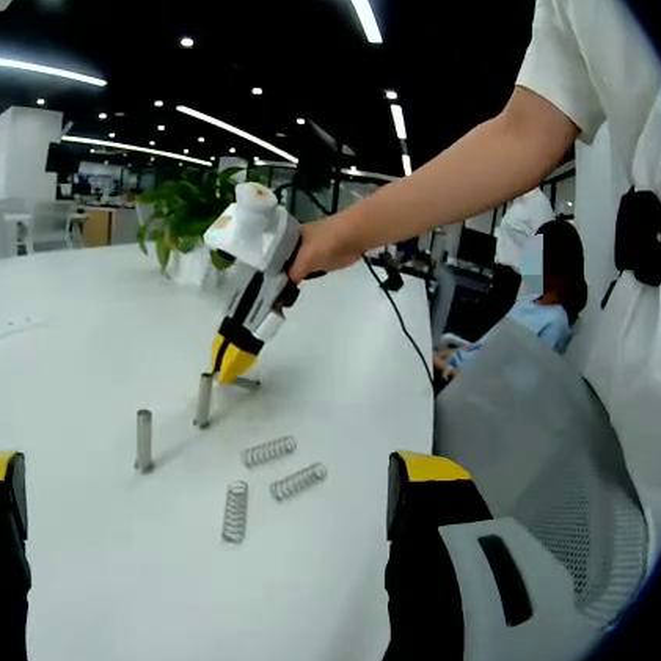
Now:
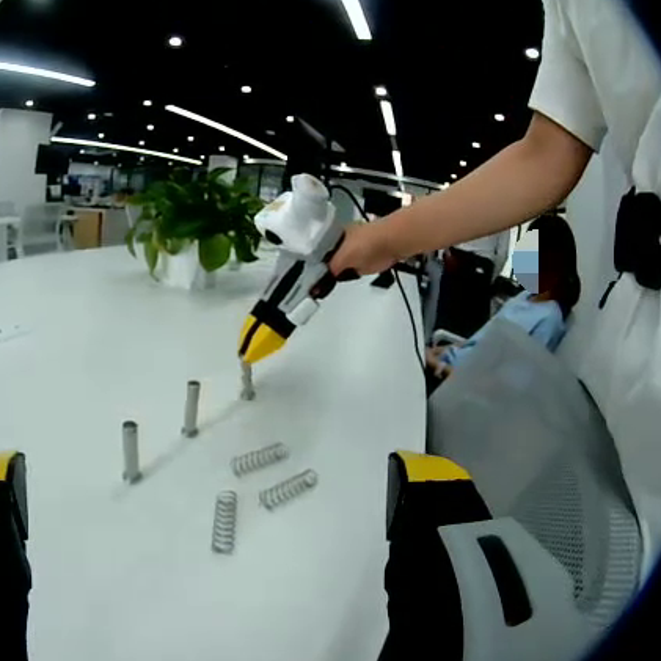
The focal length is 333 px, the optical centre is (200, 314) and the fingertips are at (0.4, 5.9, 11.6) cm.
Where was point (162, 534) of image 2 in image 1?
[173, 523]
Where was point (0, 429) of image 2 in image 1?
[8, 420]
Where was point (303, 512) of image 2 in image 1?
[311, 505]
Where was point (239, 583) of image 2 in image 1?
[245, 575]
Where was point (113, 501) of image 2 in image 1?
[124, 491]
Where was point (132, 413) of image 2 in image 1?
[146, 403]
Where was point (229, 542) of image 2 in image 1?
[240, 532]
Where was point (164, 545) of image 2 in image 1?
[174, 534]
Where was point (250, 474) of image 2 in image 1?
[261, 466]
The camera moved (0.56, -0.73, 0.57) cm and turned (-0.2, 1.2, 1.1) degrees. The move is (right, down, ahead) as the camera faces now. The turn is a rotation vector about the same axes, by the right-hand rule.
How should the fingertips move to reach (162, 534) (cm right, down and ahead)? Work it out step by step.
Match in image 1: (173, 523)
Lens distortion: too large to triangulate
Estimated depth ≈ 20.1 cm
Right of the camera ≈ -2.8 cm
Down from the camera ≈ 15.9 cm
From the fingertips = (right, down, depth) − fingertips = (-2.8, 15.9, 20.1) − (0.4, 5.9, 11.6) = (-3.2, 10.0, 8.5) cm
Between the fingers? no
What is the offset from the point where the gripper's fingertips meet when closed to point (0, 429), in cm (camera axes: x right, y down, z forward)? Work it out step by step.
Match in image 1: (8, 420)
Lens distortion: too large to triangulate
Estimated depth ≈ 27.5 cm
Right of the camera ≈ -20.0 cm
Down from the camera ≈ 11.5 cm
From the fingertips = (right, down, depth) − fingertips = (-20.0, 11.5, 27.5) − (0.4, 5.9, 11.6) = (-20.4, 5.6, 15.9) cm
Between the fingers? no
